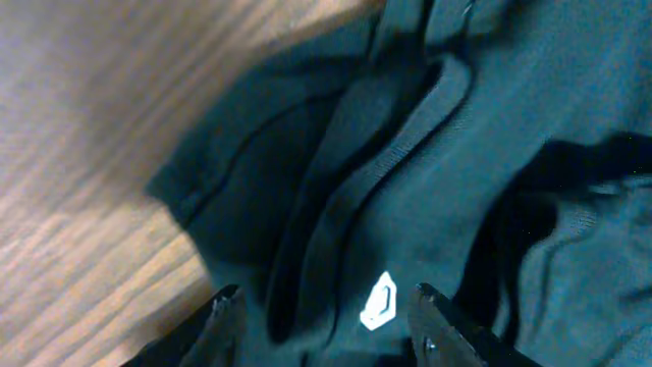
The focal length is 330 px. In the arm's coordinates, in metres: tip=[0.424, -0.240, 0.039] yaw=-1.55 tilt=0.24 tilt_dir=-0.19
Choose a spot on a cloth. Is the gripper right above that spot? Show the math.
Cloth: at (451, 115)
Going straight down, the gripper lands at: (320, 241)
Offset right in the image ≈ 0.046 m
Offset up in the image ≈ 0.052 m
Image right, in the arm's axes = (cos(yaw), sin(yaw)) = (cos(-1.55), sin(-1.55)) = (0.021, -1.000)
Image up, in the arm's axes = (-sin(yaw), cos(yaw)) = (1.000, 0.021)
Move = offset right × image right + offset up × image up = 0.046 × (0.021, -1.000) + 0.052 × (1.000, 0.021) = (0.053, -0.045) m
New position = tip + move = (0.424, -0.240) + (0.053, -0.045) = (0.477, -0.285) m
Distance to move = √(0.053² + (-0.045)²) = 0.070 m
Lined up (within 0.02 m)? 0.070 ≥ 0.02, so no
